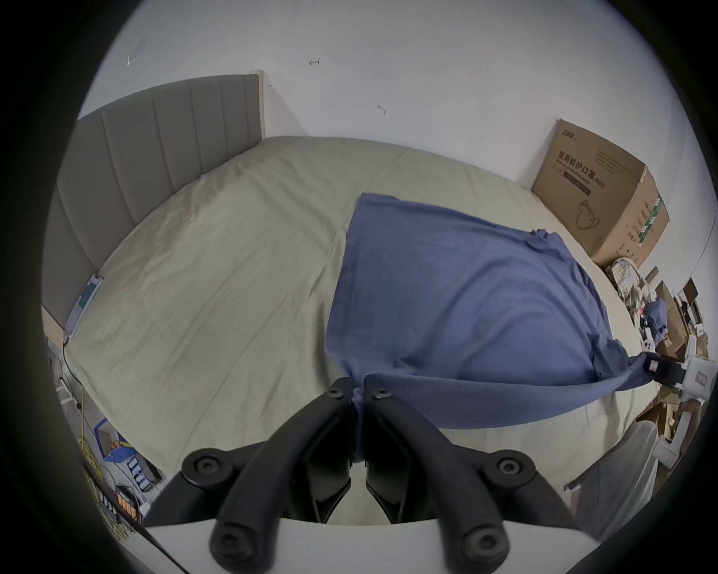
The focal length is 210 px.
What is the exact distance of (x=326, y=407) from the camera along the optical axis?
0.247 ft

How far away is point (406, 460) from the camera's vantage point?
0.054m

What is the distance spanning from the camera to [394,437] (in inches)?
2.43

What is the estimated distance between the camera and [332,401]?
79 mm

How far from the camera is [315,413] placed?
7.1 centimetres

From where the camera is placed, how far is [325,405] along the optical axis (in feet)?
0.251

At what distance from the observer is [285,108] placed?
67.2 cm

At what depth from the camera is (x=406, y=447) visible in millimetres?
55
